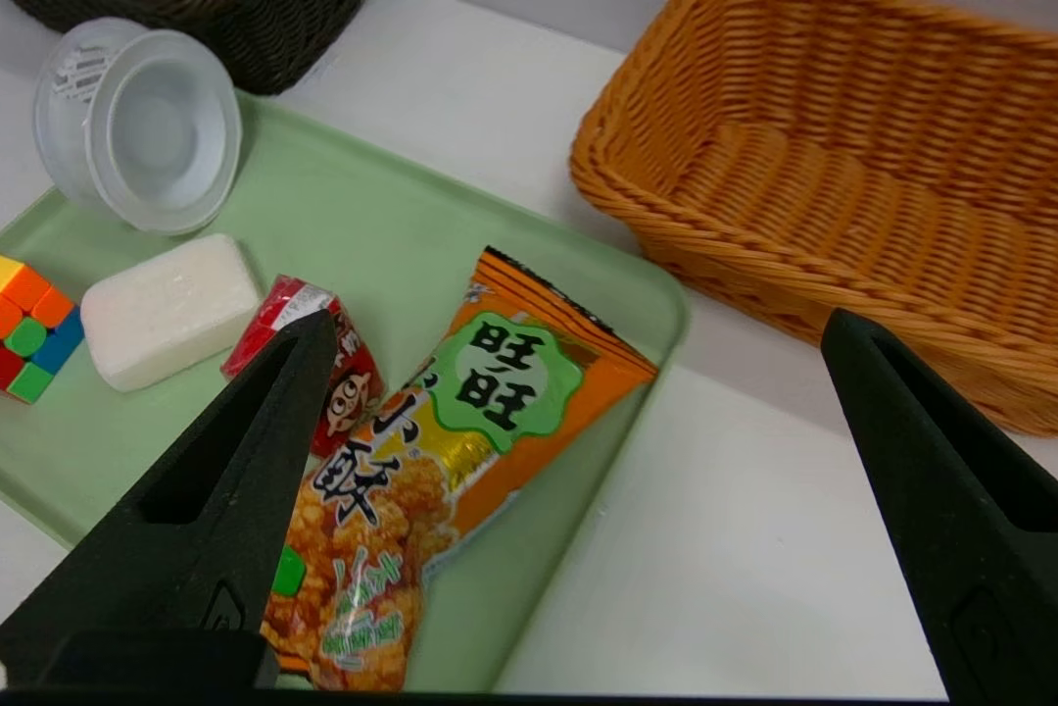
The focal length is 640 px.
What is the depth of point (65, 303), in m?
0.33
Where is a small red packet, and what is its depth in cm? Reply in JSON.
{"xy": [362, 380], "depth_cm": 29.3}
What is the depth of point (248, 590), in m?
0.08
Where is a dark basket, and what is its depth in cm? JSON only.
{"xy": [270, 35], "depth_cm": 39.7}
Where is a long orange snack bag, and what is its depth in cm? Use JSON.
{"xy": [528, 371], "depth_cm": 27.6}
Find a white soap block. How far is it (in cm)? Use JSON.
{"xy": [167, 312], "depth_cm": 32.2}
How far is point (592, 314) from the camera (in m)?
0.32
